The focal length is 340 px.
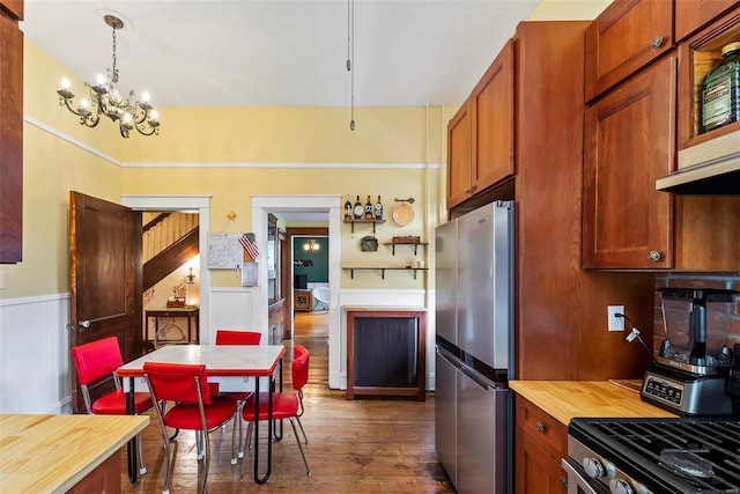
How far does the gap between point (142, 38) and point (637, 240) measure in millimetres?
3660

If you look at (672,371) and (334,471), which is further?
(334,471)

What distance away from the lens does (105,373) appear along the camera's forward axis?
250cm

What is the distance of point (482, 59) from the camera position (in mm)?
3139

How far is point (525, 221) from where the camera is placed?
1.59 metres

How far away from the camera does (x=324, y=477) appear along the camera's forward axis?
2338mm

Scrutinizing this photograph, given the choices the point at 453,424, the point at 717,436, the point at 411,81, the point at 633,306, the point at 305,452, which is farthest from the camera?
the point at 411,81

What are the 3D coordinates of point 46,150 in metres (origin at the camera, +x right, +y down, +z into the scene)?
(-2.80, -0.83, 2.98)

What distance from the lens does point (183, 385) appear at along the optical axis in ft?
6.65

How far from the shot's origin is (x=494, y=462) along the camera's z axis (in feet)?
5.20

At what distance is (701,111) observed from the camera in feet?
3.79

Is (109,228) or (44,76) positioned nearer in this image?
(44,76)

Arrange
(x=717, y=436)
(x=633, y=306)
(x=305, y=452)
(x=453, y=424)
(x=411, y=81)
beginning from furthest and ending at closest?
(x=411, y=81)
(x=305, y=452)
(x=453, y=424)
(x=633, y=306)
(x=717, y=436)

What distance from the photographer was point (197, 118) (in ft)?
13.2

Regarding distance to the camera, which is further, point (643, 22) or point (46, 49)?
point (46, 49)

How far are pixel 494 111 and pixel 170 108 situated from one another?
377cm

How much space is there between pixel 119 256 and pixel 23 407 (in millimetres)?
1494

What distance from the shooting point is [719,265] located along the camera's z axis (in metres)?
1.21

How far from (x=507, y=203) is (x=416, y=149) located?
261 cm

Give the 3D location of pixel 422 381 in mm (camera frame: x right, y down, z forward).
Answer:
(552, 1407, 3600)

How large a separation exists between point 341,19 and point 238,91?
161cm

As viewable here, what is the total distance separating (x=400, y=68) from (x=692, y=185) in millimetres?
2703

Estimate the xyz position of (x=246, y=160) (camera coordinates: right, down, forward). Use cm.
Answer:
(-144, -102, 402)
